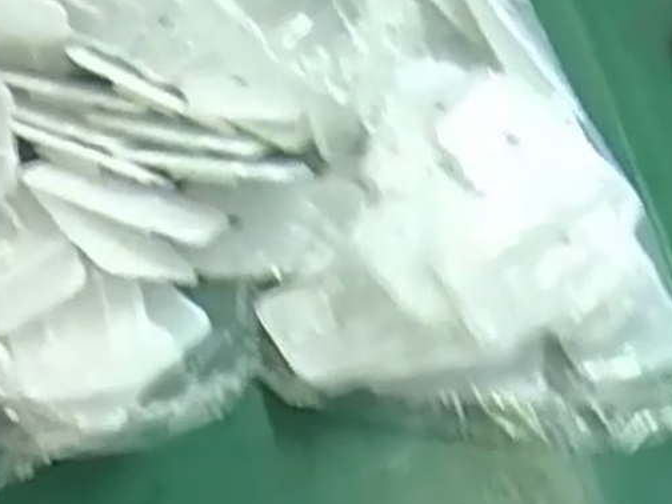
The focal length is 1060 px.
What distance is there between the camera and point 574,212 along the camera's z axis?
35.3 centimetres

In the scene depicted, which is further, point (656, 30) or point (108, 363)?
point (656, 30)

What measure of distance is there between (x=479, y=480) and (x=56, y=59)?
21.2 cm

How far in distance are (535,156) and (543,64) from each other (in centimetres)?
4.6

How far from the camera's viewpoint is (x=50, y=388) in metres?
0.317

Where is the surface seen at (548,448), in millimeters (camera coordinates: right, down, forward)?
(64, 59, 342)

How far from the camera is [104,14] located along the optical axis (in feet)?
1.268

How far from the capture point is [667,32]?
0.477 metres

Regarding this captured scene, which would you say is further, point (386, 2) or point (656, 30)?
point (656, 30)

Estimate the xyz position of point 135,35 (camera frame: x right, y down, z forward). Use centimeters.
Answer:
(-7.5, -8.1, 38.8)

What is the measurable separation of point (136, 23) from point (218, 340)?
127 mm

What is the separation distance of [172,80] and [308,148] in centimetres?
5.7

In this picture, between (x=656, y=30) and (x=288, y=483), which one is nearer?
(x=288, y=483)

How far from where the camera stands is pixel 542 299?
0.346 metres

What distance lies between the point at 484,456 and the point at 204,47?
0.173m

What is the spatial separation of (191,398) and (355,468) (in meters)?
0.055

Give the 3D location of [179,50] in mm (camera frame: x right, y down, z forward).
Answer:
(-59, -76, 389)

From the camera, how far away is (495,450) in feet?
1.119

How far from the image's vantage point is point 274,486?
333 millimetres

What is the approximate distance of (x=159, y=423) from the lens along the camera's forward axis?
1.063ft

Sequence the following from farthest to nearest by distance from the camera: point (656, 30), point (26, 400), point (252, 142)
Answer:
1. point (656, 30)
2. point (252, 142)
3. point (26, 400)

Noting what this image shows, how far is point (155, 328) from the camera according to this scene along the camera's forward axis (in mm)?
342

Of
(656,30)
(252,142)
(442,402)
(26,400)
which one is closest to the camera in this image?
(26,400)
